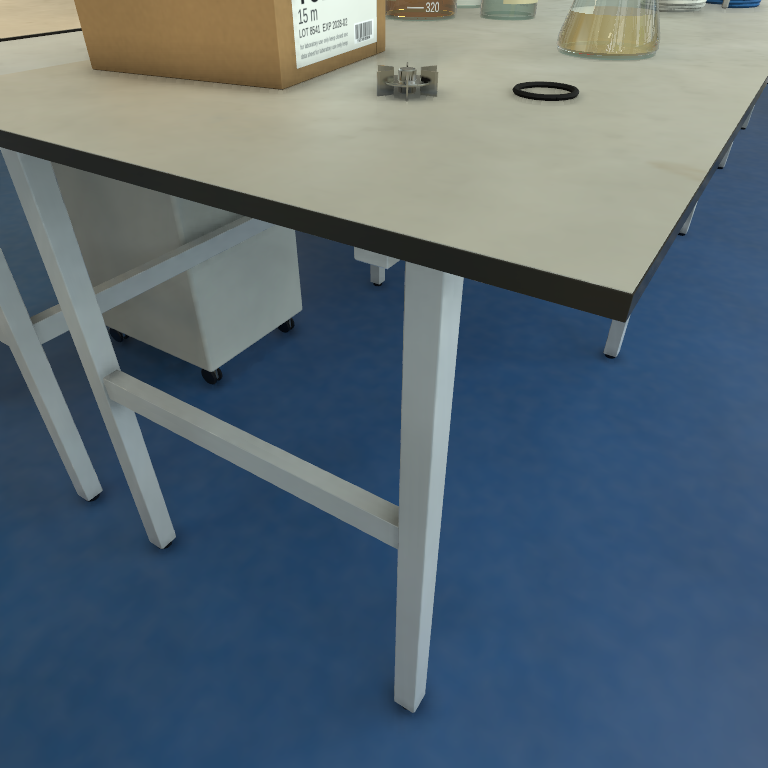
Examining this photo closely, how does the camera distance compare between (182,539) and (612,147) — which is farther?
(182,539)

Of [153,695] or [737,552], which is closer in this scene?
[153,695]

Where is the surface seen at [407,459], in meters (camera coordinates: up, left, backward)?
(-0.081, -0.025, -0.636)

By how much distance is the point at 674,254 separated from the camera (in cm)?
235.8

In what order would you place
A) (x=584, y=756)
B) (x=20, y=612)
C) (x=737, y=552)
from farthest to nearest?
(x=737, y=552), (x=20, y=612), (x=584, y=756)

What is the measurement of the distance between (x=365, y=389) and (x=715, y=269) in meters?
1.504

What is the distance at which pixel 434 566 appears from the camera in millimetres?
768

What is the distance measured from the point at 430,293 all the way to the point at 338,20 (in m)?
0.385

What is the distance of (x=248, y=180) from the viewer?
1.297ft

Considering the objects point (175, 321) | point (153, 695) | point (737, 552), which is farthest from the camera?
point (175, 321)

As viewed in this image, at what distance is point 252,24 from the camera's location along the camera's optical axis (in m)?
0.584

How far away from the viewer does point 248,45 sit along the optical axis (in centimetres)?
59.8

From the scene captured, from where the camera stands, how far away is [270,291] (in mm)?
1702

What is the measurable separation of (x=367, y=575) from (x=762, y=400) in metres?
1.210

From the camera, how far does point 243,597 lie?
1155 mm

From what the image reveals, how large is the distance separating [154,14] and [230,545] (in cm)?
96.5

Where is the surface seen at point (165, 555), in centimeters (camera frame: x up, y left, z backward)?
(-35.5, 45.3, -123.1)

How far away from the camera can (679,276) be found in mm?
2211

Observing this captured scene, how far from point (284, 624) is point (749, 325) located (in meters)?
1.733

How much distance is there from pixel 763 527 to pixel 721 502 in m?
0.092

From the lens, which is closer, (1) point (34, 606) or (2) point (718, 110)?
(2) point (718, 110)

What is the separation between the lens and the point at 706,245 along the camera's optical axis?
95.46 inches

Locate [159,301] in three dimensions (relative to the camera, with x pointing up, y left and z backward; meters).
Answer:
(0.216, 0.589, -1.558)
